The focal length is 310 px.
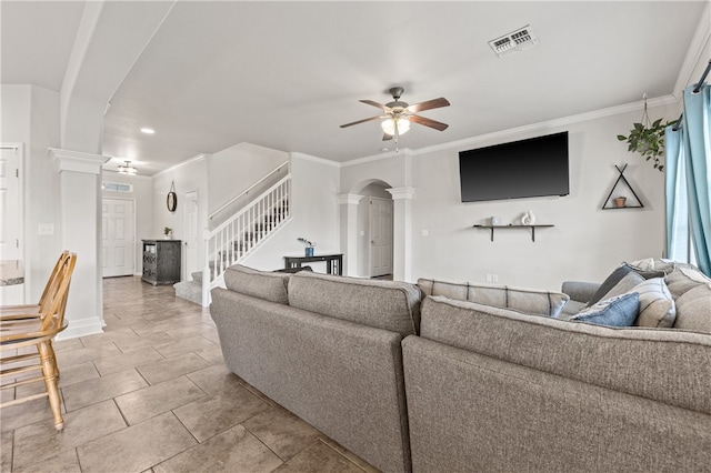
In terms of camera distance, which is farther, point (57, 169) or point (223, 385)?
point (57, 169)

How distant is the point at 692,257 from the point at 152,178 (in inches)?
397

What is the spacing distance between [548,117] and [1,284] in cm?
581

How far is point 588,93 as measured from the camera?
3549mm

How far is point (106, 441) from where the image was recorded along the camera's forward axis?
1.62 m

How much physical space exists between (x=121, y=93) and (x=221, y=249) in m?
2.34

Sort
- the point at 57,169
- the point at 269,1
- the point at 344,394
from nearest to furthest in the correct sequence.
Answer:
the point at 344,394 → the point at 269,1 → the point at 57,169

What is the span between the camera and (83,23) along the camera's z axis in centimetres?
230

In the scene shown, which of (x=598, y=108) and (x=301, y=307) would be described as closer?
(x=301, y=307)

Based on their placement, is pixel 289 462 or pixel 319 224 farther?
pixel 319 224

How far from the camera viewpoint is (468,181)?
5074 mm

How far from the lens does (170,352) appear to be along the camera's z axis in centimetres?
284

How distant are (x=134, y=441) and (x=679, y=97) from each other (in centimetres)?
568

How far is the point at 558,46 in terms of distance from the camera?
8.67 ft

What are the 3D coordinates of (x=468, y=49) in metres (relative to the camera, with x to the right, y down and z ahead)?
(0.97, -1.61, 2.69)

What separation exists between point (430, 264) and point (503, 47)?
12.1 ft

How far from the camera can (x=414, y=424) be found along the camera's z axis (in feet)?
3.92

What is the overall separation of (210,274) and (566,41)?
5.14 metres

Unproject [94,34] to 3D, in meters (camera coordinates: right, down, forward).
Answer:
(-1.70, -1.31, 2.03)

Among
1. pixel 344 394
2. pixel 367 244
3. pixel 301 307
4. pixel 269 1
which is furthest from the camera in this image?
pixel 367 244

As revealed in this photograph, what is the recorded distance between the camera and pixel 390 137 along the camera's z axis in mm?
3756

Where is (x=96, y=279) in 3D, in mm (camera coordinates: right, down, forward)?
(-2899, 478, 3484)

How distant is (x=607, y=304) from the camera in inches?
46.2
